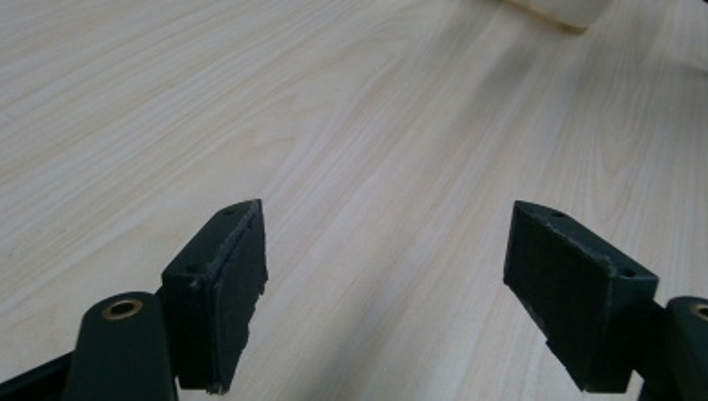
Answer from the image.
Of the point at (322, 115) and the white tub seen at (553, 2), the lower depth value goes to the point at (322, 115).
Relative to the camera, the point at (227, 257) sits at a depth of 7.6 centimetres.
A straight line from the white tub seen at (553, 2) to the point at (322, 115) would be 24.1 centimetres long.
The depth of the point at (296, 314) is 16.3 centimetres.
